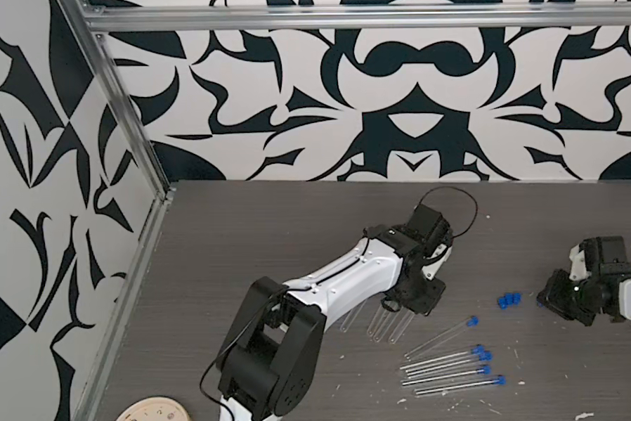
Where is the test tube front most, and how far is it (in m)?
(499, 381), 0.923 m
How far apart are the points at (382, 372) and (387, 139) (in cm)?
52.7
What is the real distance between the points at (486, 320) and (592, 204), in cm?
46.5
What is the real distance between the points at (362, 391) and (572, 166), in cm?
73.6
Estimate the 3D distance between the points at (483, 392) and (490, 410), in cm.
3.2
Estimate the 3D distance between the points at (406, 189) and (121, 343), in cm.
68.2
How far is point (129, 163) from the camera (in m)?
1.17
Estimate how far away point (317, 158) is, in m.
1.24
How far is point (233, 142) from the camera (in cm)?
119.7
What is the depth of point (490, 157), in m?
1.25
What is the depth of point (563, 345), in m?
1.01
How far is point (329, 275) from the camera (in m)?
0.62
